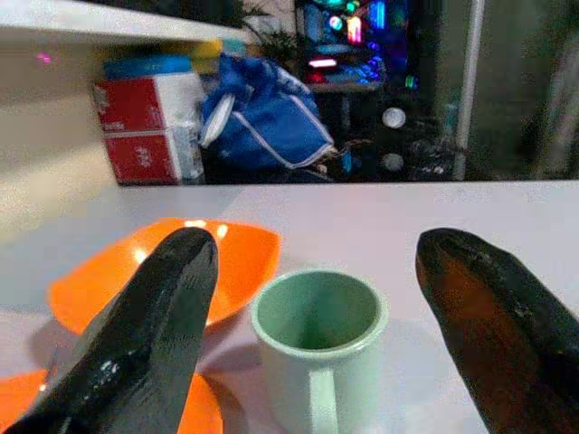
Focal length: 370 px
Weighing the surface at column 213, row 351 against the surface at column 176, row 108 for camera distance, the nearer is the surface at column 213, row 351.
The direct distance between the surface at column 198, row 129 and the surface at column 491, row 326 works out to 76.1 cm.
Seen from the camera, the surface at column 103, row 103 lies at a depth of 74.4 cm.
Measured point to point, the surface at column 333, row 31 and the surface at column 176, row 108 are 59.5 cm apart.
